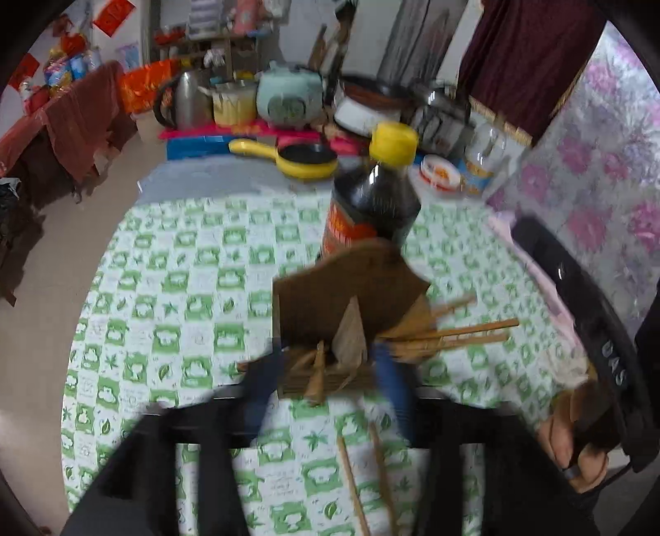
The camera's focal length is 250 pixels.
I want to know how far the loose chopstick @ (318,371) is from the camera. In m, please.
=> 0.201 m
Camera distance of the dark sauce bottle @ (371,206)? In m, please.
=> 0.179 m
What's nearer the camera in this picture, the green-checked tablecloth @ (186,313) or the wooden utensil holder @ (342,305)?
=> the wooden utensil holder
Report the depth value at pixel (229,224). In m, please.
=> 0.431 m
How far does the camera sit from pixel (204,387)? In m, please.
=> 0.264 m
